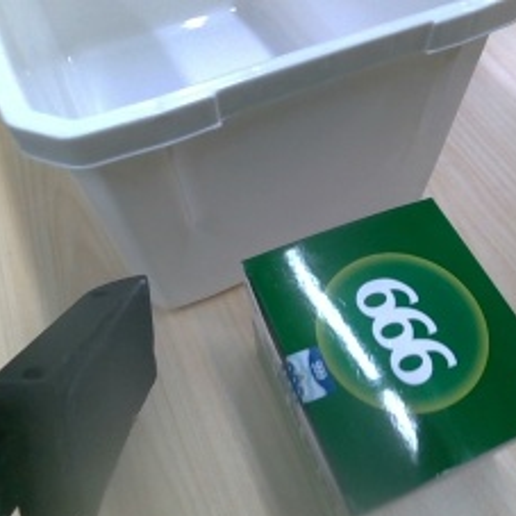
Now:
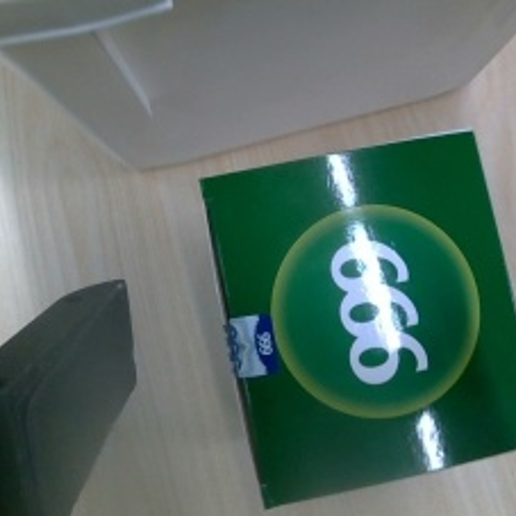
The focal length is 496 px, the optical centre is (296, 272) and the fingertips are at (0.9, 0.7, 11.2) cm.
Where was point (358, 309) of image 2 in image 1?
[387, 328]
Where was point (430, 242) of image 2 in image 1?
[429, 273]
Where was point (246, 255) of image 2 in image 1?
[288, 304]
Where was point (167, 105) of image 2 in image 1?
[206, 226]
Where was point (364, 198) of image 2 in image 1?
[369, 250]
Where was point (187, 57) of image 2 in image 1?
[225, 176]
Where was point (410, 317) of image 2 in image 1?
[429, 327]
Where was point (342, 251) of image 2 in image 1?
[362, 289]
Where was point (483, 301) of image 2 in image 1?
[484, 309]
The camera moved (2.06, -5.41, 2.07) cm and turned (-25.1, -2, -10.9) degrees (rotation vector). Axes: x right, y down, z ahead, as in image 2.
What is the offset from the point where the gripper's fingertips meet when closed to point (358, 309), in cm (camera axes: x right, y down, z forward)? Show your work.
Match in image 1: (387, 328)
Lens distortion: small
With the camera's turn undone = (387, 328) rotated by (25.1, 2, 10.9) degrees = (418, 125)
Parallax in y = 125 - 309 = -184 px
Pixels from centre = 125 - 272 = -147 px
Depth = (focal length · move down - pixels from centre · move ahead) / parallax = (496 · (-5.41) - (-147) · 2.07) / (-184) = (-2683.36 - (-304.29)) / (-184) = -2379.07 / (-184) = 12.9 cm
Right of the camera = (x - centre x) · depth / focal length = (358 - 296) · 12.9 / 496 = 1.6 cm
Down from the camera = (y - centre y) · depth / focal length = (309 - 272) · 12.9 / 496 = 1.0 cm
From the fingertips = (right, down, depth) - fingertips = (1.6, 1.0, 12.9) - (0.9, 0.7, 11.2) = (0.7, 0.3, 1.7) cm
If I closed now, would that point be between the fingertips? maybe
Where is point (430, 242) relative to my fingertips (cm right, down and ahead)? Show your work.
Match in image 1: (429, 273)
Lens distortion: small
With the camera's turn undone = (429, 273) rotated by (25.1, 2, 10.9) degrees = (480, 72)
Parallax in y = 72 - 242 = -170 px
Pixels from centre = 72 - 272 = -200 px
Depth = (focal length · move down - pixels from centre · move ahead) / parallax = (496 · (-5.41) - (-200) · 2.07) / (-170) = (-2683.36 - (-414)) / (-170) = -2269.36 / (-170) = 13.3 cm
Right of the camera = (x - centre x) · depth / focal length = (430 - 296) · 13.3 / 496 = 3.6 cm
Down from the camera = (y - centre y) · depth / focal length = (242 - 272) · 13.3 / 496 = -0.8 cm
From the fingertips = (right, down, depth) - fingertips = (3.6, -0.8, 13.3) - (0.9, 0.7, 11.2) = (2.7, -1.5, 2.1) cm
If I closed now, would that point be between the fingertips? no
